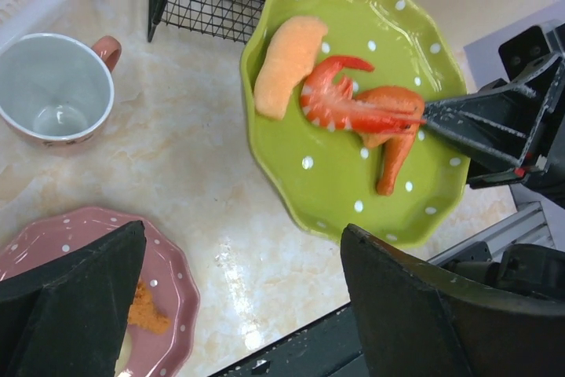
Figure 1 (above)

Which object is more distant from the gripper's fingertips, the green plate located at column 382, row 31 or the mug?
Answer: mug
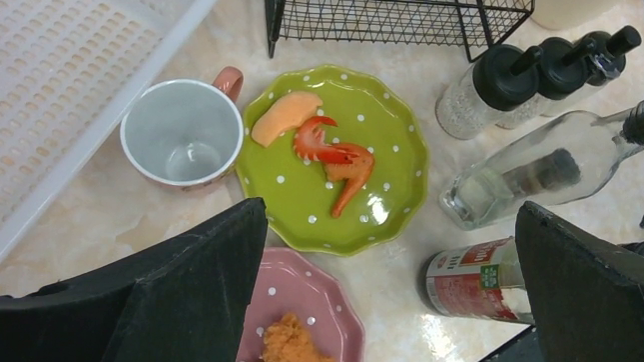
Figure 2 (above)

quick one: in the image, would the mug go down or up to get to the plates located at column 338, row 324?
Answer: down
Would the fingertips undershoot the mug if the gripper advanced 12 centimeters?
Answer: yes
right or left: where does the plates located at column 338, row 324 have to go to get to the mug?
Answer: left
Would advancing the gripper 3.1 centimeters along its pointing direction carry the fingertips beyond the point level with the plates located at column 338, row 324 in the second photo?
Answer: no
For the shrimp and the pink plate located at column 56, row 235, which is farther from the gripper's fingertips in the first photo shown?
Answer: pink plate
